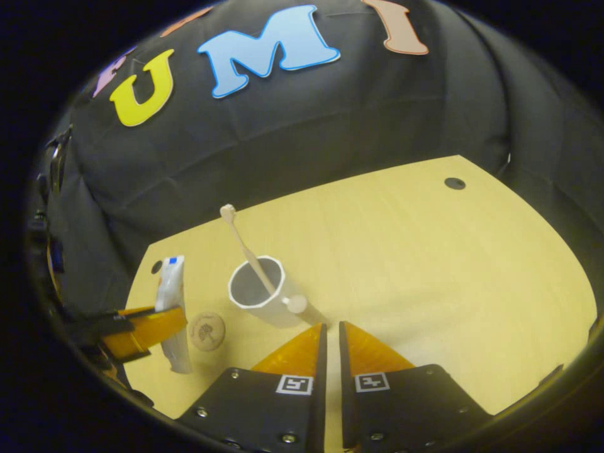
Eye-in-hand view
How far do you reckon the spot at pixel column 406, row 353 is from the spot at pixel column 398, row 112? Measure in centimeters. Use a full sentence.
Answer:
The actual distance between the spot at pixel column 406, row 353 and the spot at pixel column 398, row 112 is close to 57.6 cm.
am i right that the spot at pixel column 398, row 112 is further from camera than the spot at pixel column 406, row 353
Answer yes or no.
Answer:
Yes.
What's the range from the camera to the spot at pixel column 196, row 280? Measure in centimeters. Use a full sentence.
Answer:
In camera coordinates, the spot at pixel column 196, row 280 has a depth of 35.4 cm.
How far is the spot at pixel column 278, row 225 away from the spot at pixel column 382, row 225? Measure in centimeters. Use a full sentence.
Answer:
From the spot at pixel column 278, row 225 to the spot at pixel column 382, row 225 it is 20.7 cm.
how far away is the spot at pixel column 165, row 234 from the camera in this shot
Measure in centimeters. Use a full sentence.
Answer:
The depth of the spot at pixel column 165, row 234 is 69.6 cm.
